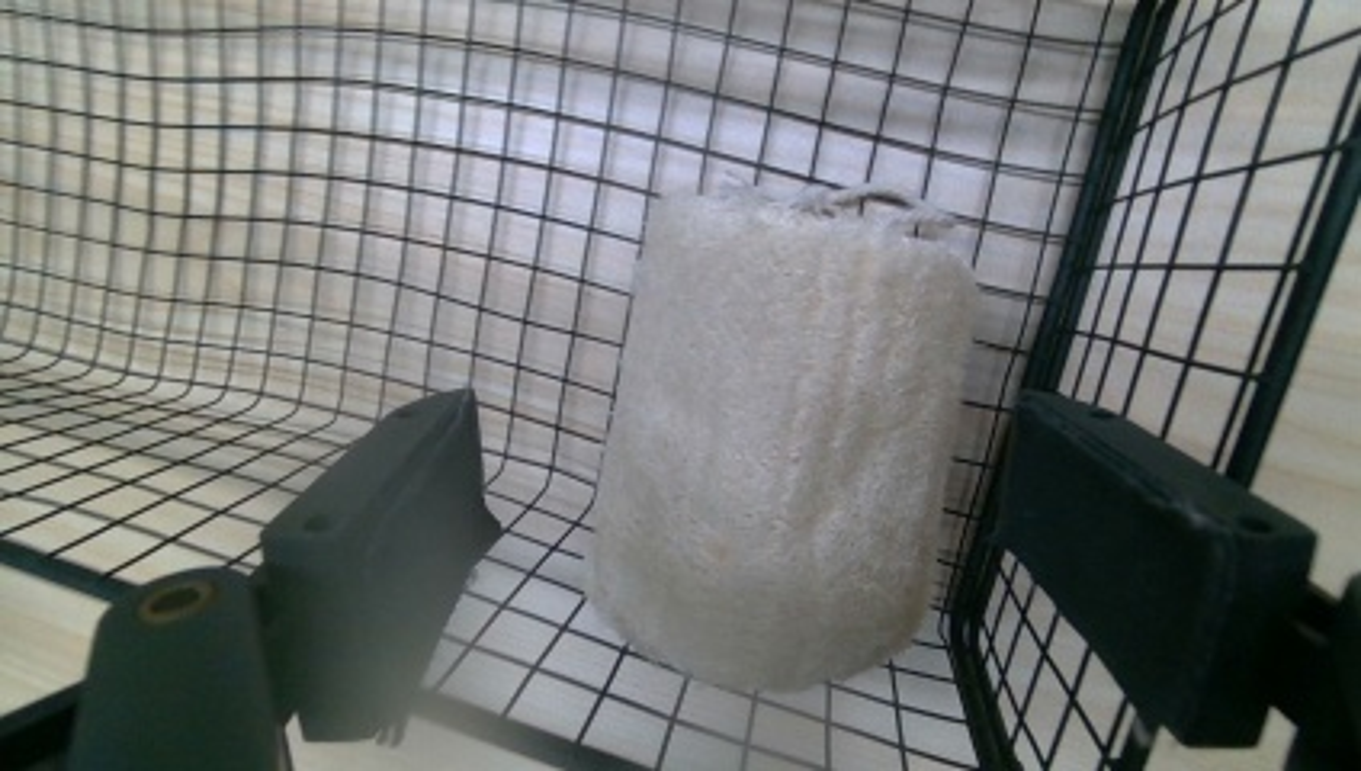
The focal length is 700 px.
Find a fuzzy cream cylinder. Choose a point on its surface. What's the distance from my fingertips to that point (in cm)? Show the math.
Where the fingertips would meet: pixel (734, 425), depth ≈ 11.2 cm
Fuzzy cream cylinder: pixel (788, 435), depth ≈ 10.5 cm
Ahead = object depth - fingertip depth = 10.5 - 11.2 = -0.7 cm
Right of the fingertips ≈ 0.8 cm
Down from the fingertips ≈ 0.1 cm
Total distance = sqrt(ahead^2 + right^2 + down^2) = sqrt((-0.7)^2 + 0.8^2 + 0.1^2) = 1.1 cm
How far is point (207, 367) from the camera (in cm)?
21.2
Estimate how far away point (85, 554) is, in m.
0.237
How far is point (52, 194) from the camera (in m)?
0.218
